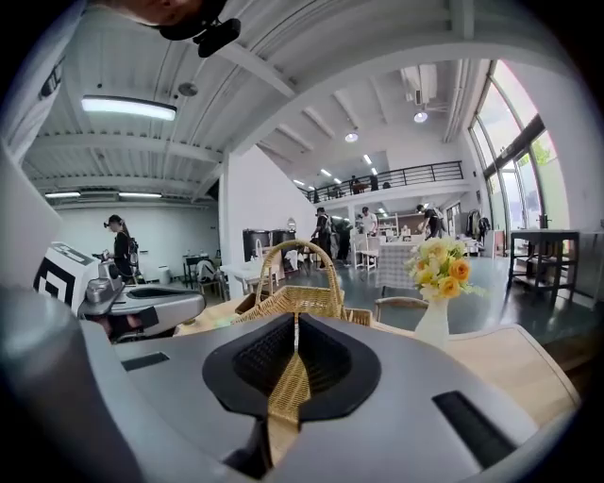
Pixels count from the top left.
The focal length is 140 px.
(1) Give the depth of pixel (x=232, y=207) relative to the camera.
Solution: The distance between the lens and pixel (x=232, y=207) is 211.5 cm.
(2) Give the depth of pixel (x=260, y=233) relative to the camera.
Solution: The distance between the lens and pixel (x=260, y=233) is 266.4 cm.
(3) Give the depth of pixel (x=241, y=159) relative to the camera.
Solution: The distance between the lens and pixel (x=241, y=159) is 221.0 cm.
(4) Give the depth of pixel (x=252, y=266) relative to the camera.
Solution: The distance between the lens and pixel (x=252, y=266) is 177.1 cm.
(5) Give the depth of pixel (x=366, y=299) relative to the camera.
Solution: The distance between the lens and pixel (x=366, y=299) is 169.6 cm.
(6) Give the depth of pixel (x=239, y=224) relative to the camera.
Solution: The distance between the lens and pixel (x=239, y=224) is 221.1 cm.
